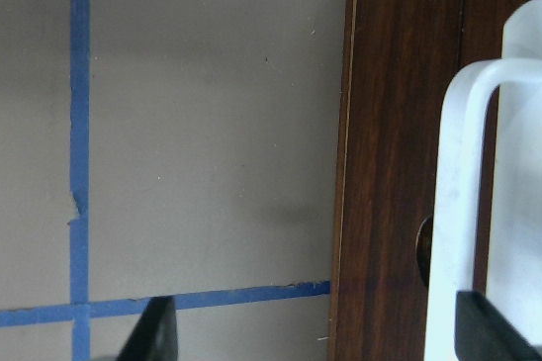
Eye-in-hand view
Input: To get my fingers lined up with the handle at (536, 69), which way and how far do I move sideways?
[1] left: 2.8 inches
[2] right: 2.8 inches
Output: [2]
